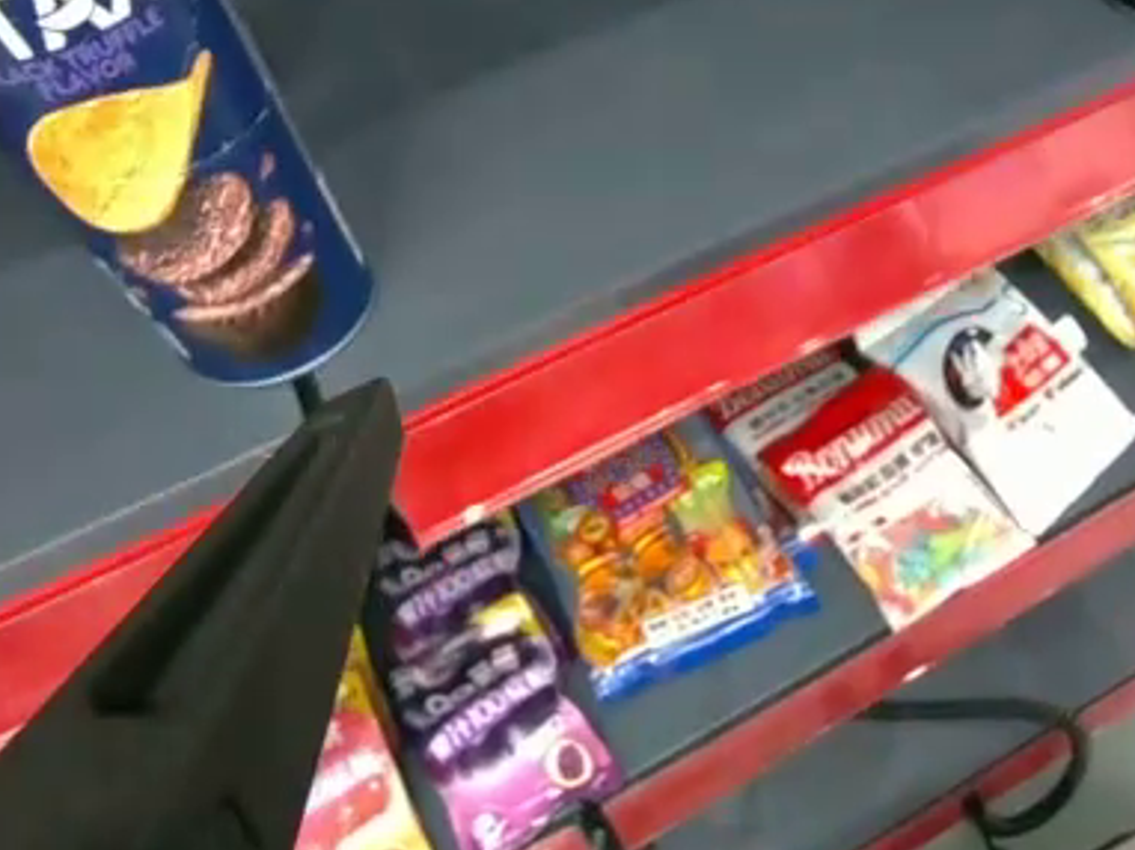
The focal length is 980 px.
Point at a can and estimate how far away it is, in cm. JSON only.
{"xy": [66, 1], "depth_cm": 20.3}
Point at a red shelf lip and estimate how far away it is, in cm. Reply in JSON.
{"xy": [732, 759], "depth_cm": 65.4}
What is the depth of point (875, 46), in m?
0.370
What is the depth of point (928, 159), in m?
0.332
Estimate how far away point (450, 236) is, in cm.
33.0
